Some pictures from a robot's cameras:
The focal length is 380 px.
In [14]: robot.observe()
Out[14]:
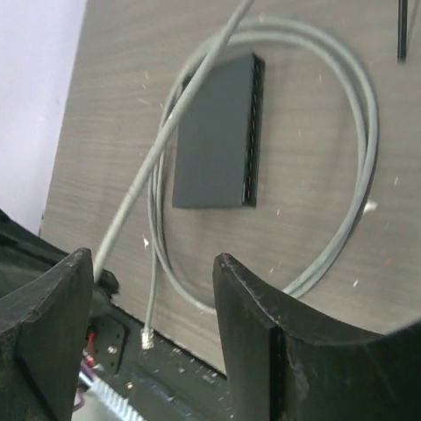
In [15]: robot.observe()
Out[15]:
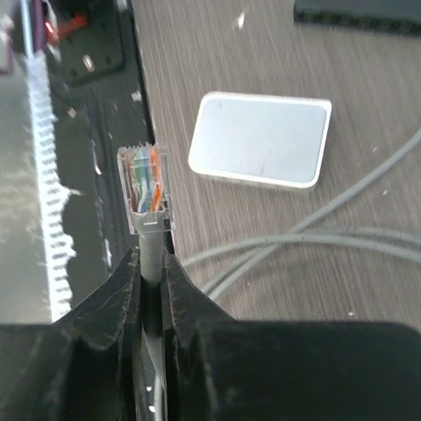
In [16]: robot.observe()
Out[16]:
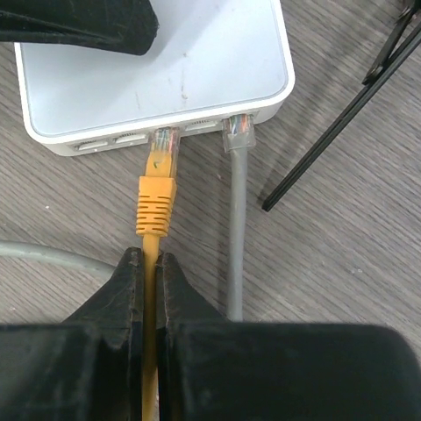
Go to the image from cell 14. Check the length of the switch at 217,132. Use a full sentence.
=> The maximum extent of the switch at 217,132 is roughly 16.2 centimeters.
